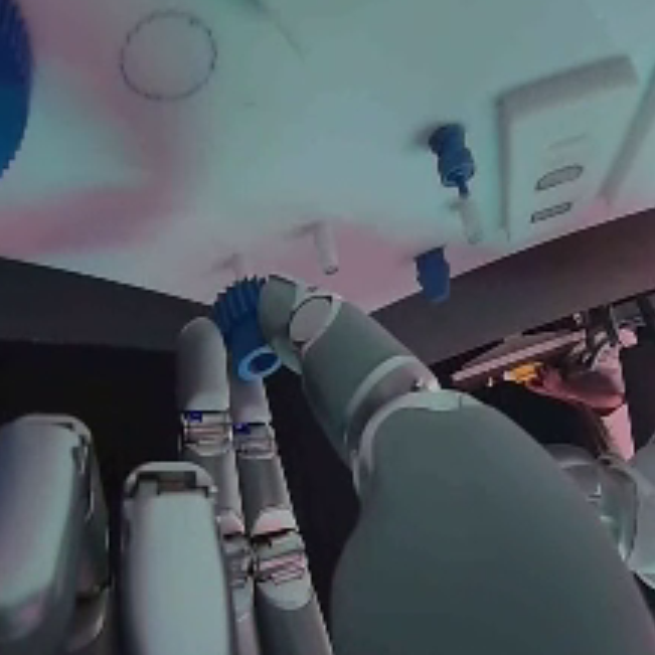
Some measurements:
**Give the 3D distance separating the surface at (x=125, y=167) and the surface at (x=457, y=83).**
10.4 cm.

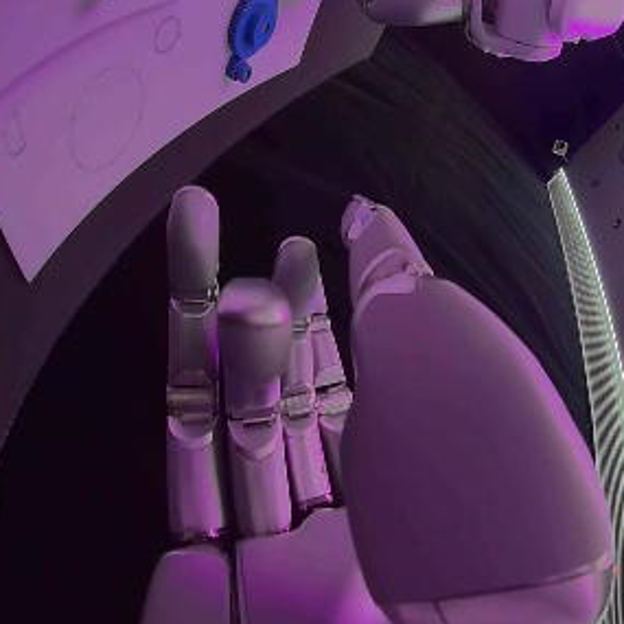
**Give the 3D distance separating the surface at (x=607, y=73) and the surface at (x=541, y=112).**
74.3 cm.

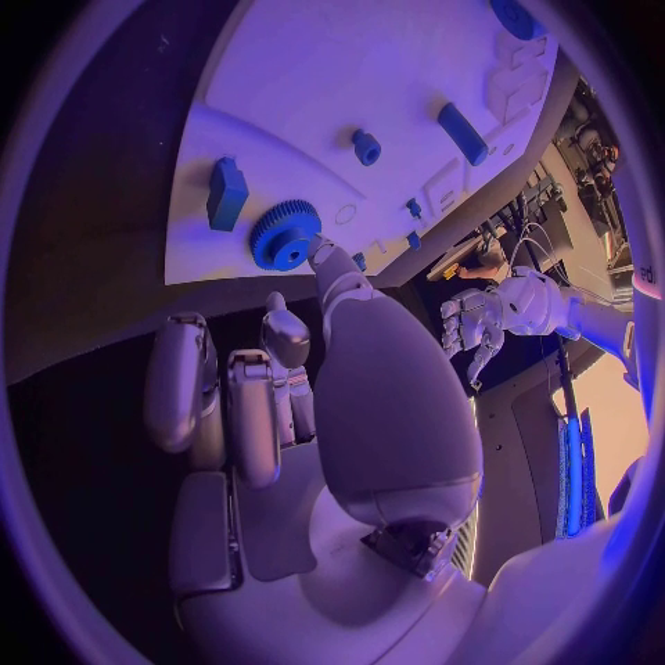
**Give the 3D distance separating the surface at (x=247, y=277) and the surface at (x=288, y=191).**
9.7 cm.

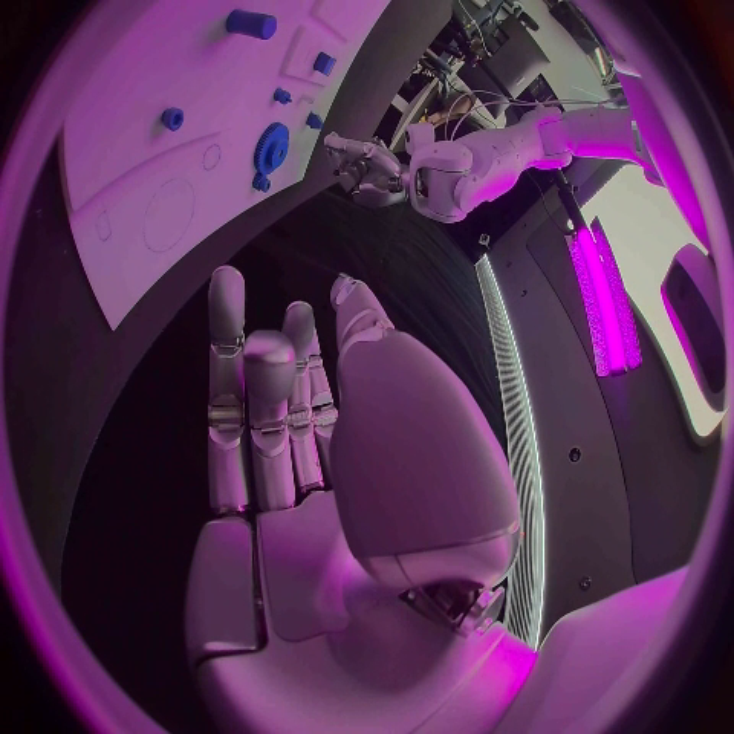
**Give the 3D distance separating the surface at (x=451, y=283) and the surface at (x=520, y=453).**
129.5 cm.

